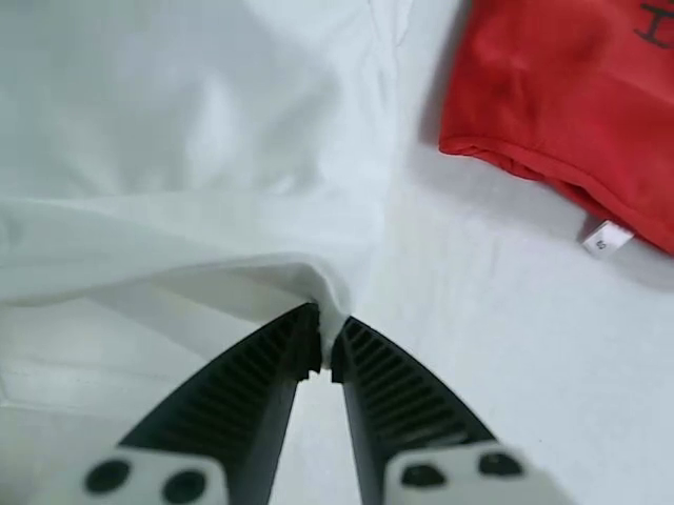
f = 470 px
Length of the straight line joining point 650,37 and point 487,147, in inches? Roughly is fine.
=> 4
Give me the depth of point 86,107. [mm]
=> 181
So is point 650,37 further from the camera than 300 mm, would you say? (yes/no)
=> no
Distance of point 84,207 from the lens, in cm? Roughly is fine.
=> 18
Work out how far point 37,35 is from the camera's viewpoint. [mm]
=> 178
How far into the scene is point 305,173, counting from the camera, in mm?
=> 189
